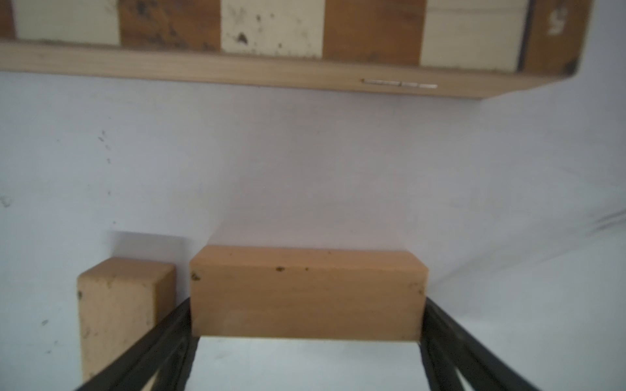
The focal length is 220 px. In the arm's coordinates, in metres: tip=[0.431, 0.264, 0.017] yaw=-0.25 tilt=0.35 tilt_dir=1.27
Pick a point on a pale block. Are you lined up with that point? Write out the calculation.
Pale block: at (306, 291)
Spot straight below the gripper: (307, 312)
Gap right in the image ≈ -0.001 m
Gap up in the image ≈ 0.018 m
Image right, in the arm's axes = (cos(yaw), sin(yaw)) = (cos(-0.25), sin(-0.25)) = (0.969, -0.247)
Image up, in the arm's axes = (-sin(yaw), cos(yaw)) = (0.247, 0.969)
Move = gap right · image right + gap up · image up = -0.001 · (0.969, -0.247) + 0.018 · (0.247, 0.969) = (0.003, 0.018) m
Target = tip + move = (0.431, 0.264) + (0.003, 0.018) = (0.434, 0.282) m
Distance to move = √(0.003² + 0.018²) = 0.018 m
Lined up (within 0.02 m)? 0.018 < 0.02, so yes
